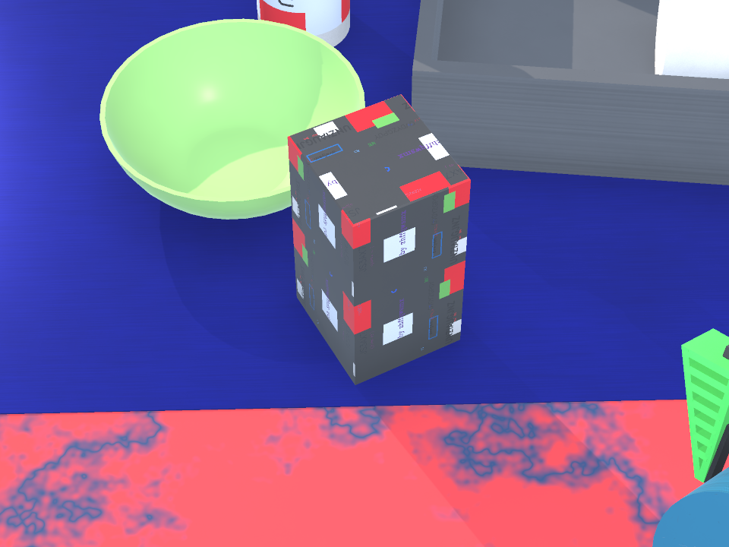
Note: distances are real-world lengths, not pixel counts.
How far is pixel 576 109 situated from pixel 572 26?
0.142 metres

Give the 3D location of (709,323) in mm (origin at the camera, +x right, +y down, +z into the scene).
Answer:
(191, 28, 871)

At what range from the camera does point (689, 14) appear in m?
0.938

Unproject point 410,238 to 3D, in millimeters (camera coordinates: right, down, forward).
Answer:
(23, -17, 777)

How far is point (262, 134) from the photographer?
96.5 centimetres

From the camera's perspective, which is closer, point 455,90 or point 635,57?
point 455,90

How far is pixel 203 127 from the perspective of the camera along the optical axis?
3.173ft

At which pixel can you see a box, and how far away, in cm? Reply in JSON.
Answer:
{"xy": [379, 236], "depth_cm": 76.3}

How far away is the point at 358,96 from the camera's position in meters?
0.917

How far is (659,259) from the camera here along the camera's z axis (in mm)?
902

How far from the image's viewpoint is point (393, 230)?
76.6cm

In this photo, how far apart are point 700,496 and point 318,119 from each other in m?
0.392

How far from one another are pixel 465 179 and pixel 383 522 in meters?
0.177

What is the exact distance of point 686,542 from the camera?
662 millimetres

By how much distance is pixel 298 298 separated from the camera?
0.883 meters

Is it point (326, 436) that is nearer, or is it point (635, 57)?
point (326, 436)

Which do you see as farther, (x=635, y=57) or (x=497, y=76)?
(x=635, y=57)

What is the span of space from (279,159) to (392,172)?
0.629ft
